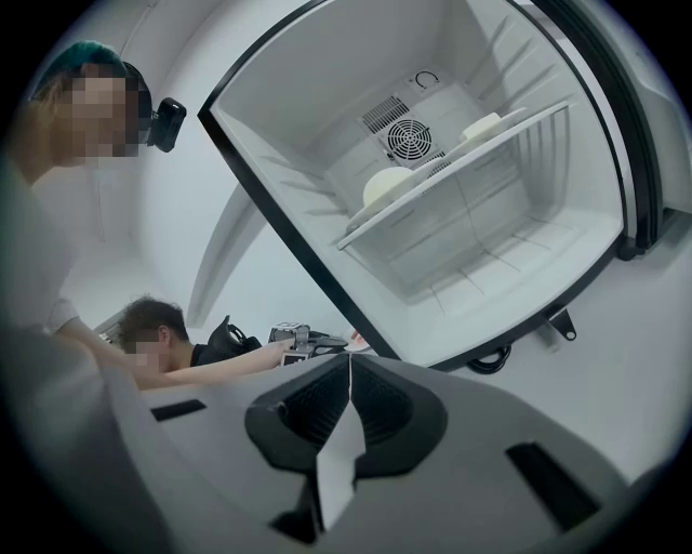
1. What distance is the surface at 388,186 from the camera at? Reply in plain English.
The camera is separated from the surface at 388,186 by 17.7 centimetres.
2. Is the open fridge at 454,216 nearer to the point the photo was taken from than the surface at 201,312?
Yep.
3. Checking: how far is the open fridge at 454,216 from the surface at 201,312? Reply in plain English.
Between the open fridge at 454,216 and the surface at 201,312, the distance is 217.3 centimetres.
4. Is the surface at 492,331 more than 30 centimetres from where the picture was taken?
Nope.
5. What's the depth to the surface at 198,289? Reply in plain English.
The range from the camera to the surface at 198,289 is 106.8 centimetres.
